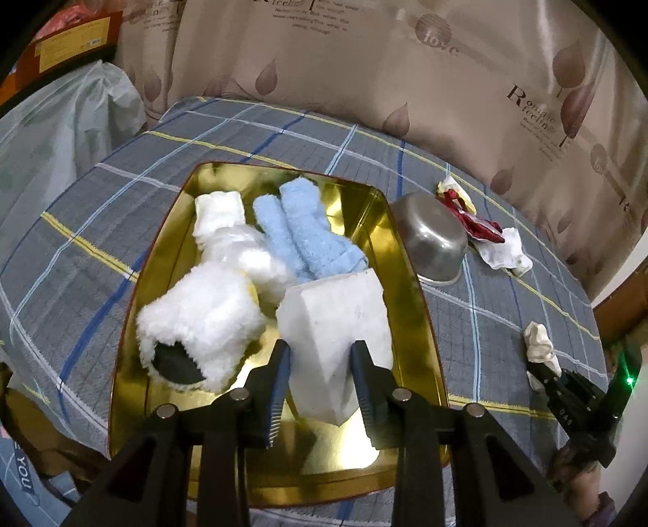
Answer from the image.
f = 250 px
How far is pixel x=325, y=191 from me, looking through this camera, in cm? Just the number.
22.5

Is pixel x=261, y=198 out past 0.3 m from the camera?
No.

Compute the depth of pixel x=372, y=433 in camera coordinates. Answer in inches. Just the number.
2.7

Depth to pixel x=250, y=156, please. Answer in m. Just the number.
0.292

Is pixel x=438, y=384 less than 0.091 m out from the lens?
No.

